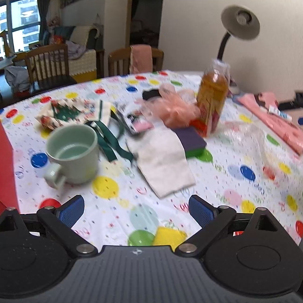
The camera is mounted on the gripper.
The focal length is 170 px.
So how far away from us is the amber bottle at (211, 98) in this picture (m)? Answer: 0.357m
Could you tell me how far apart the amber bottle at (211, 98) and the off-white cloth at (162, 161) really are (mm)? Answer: 179mm
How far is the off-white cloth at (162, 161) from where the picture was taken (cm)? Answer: 31.7cm
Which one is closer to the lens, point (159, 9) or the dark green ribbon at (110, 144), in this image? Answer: The dark green ribbon at (110, 144)
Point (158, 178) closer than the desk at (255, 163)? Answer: Yes
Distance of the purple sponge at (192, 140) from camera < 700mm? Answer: Yes
